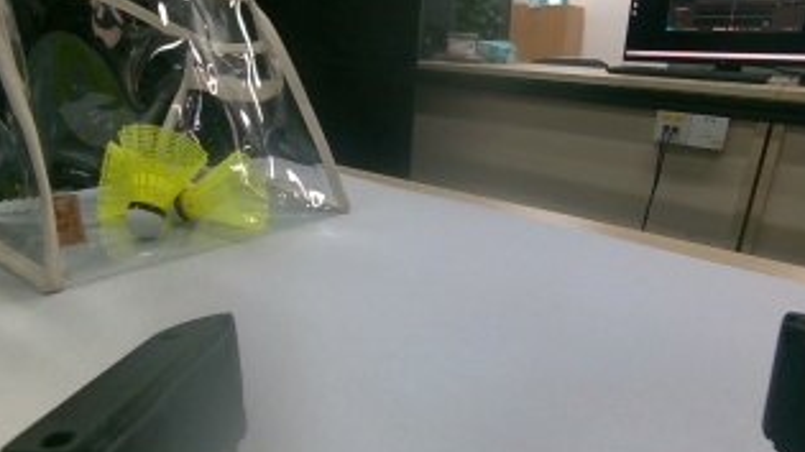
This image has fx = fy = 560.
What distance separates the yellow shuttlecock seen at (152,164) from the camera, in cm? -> Roughly 41.7 cm from the viewpoint.
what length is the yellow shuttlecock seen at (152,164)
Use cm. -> That's around 7.9 cm.
